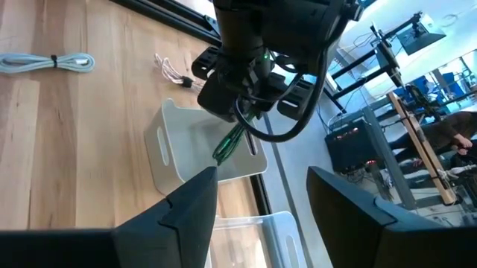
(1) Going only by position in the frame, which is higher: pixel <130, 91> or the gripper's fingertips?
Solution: pixel <130, 91>
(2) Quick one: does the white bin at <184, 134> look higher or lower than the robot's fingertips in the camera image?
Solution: higher
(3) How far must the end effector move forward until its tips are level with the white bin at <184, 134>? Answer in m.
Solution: 0.328
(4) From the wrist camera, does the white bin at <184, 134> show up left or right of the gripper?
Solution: left
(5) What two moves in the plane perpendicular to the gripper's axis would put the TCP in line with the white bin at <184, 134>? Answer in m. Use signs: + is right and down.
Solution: -0.121, 0.103
